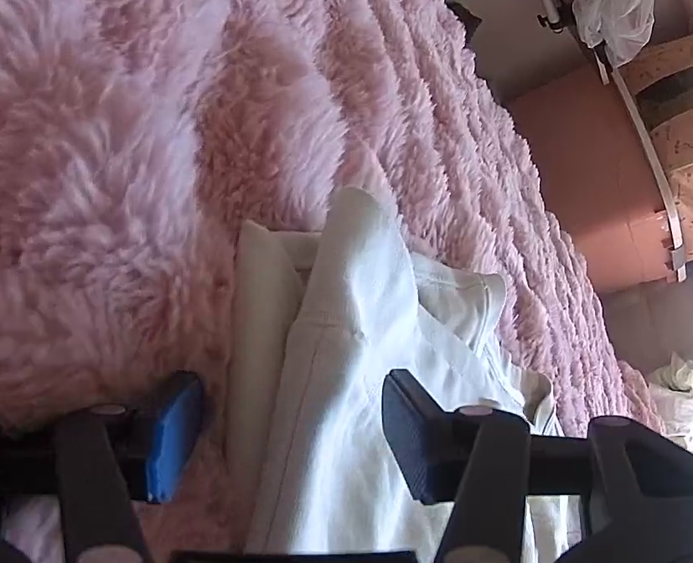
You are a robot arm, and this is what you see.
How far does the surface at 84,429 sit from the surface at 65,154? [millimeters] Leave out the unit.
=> 62
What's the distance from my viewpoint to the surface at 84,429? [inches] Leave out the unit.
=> 3.5
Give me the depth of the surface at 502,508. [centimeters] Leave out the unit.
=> 7.5
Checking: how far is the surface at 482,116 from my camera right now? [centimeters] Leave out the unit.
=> 66.9
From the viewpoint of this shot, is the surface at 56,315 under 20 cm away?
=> Yes
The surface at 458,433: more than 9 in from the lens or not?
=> No
